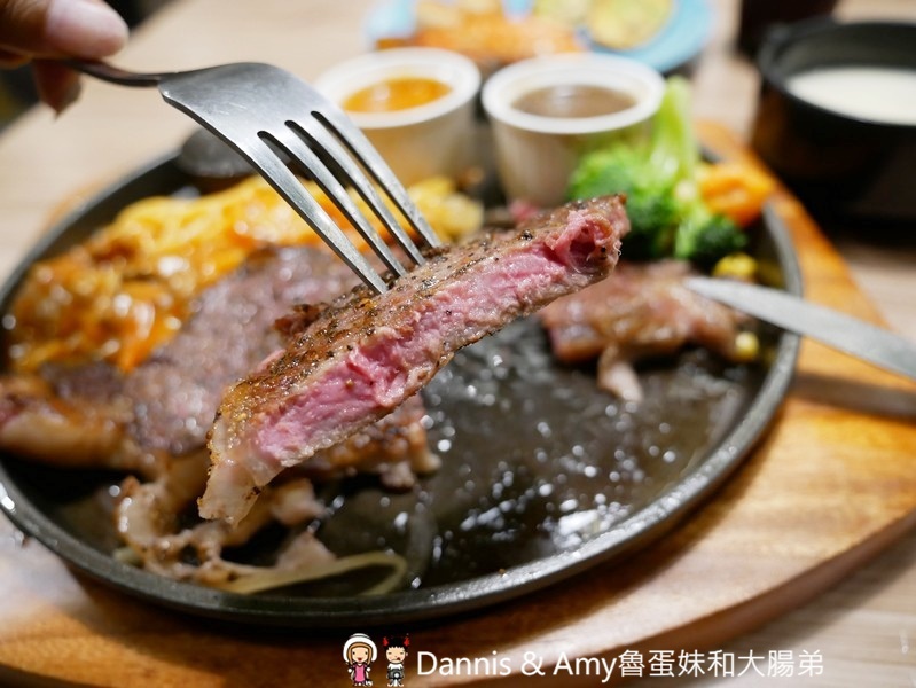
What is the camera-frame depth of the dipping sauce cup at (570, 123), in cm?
26.7
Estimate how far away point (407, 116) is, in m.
0.262
